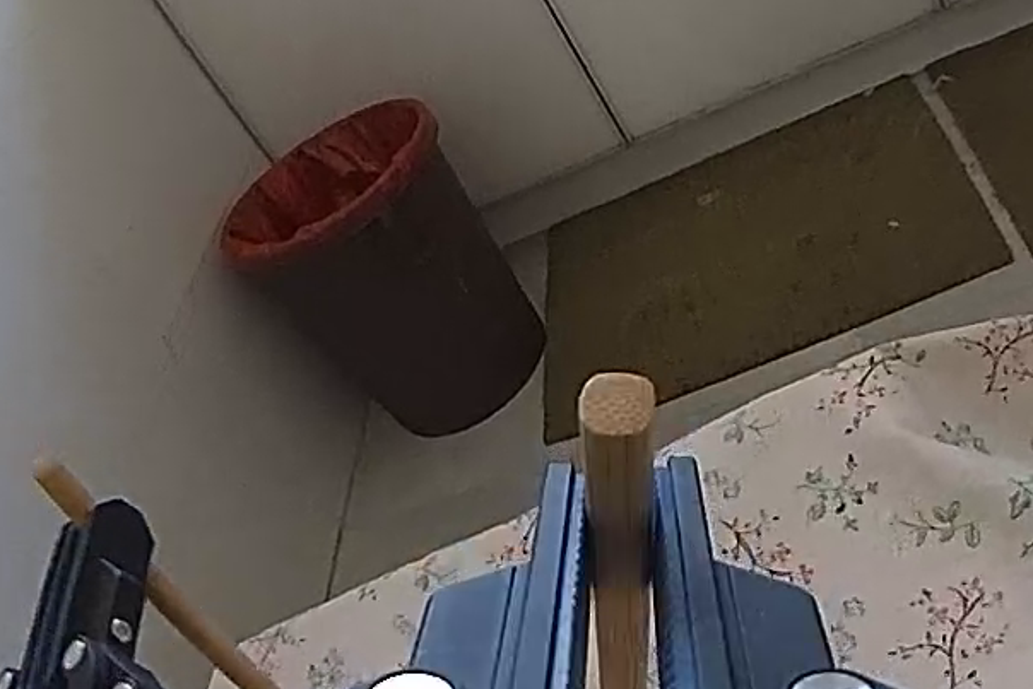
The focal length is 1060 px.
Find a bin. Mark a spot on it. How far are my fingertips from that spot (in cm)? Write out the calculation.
Where the fingertips would meet: pixel (629, 529), depth ~ 12.9 cm
Bin: pixel (368, 241), depth ~ 98.1 cm
Ahead = object depth - fingertip depth = 98.1 - 12.9 = 85.2 cm
Right of the fingertips ~ -24.0 cm
Down from the fingertips ~ -3.4 cm
Total distance = sqrt(ahead**2 + right**2 + down**2) = sqrt(85.2**2 + (-24.0)**2 + (-3.4)**2) = 88.6 cm
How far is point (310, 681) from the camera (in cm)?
56.9
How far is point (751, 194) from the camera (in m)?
1.211
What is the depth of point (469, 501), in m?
1.041
